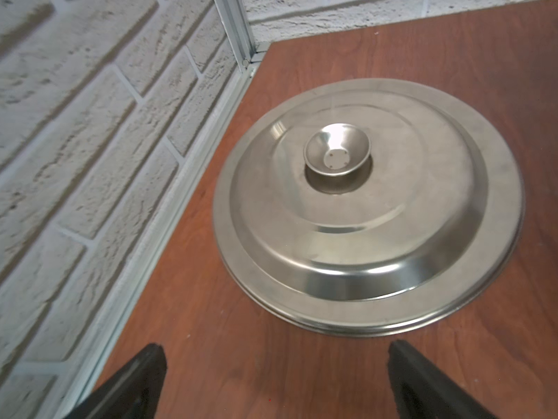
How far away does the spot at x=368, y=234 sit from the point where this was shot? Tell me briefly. Roughly 0.165m.
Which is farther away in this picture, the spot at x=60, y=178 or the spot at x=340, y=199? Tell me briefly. Looks like the spot at x=60, y=178.
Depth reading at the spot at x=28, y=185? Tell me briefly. 0.200m.
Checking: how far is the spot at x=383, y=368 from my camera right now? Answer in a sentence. The depth is 0.141m.
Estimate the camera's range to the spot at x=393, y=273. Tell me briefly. Roughly 0.154m.
